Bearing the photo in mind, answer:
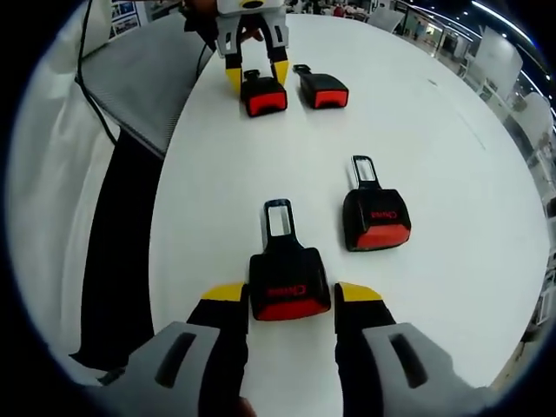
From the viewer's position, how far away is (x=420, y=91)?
271 mm

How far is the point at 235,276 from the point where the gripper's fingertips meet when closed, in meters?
0.042

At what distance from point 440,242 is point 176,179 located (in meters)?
0.286

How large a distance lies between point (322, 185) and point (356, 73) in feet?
0.965

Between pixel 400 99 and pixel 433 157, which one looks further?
pixel 400 99

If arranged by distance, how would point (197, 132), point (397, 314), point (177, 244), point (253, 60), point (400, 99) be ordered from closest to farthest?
point (397, 314)
point (177, 244)
point (197, 132)
point (400, 99)
point (253, 60)

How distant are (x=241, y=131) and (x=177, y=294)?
18.4 cm

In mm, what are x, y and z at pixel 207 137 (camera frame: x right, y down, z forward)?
(-93, -84, 198)

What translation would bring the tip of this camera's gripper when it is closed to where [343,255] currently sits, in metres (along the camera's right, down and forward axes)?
(0.043, -0.023, 0.011)

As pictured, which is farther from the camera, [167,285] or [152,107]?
[152,107]

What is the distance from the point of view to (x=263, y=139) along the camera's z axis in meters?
0.193

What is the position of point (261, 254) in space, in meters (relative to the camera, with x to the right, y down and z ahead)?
(-0.016, 0.033, 0.128)

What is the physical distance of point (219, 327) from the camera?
6.1 centimetres

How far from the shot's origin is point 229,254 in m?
0.138

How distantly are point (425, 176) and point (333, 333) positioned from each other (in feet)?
0.647

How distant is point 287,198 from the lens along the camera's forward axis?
160mm

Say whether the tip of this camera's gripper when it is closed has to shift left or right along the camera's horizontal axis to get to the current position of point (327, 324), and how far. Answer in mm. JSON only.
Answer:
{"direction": "right", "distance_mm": 28}

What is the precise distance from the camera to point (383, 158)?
0.596ft

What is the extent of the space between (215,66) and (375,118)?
0.355 metres

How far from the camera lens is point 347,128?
203mm

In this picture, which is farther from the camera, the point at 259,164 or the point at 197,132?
the point at 197,132

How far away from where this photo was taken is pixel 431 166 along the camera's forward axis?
0.180 m

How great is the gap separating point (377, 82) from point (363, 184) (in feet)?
0.895

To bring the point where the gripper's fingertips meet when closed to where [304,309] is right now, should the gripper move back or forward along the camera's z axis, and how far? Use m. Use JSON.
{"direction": "back", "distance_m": 0.021}

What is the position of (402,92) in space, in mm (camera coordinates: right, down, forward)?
(239, -231, 258)

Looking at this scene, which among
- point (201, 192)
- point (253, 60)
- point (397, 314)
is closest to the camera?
point (397, 314)

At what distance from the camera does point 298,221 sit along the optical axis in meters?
0.150
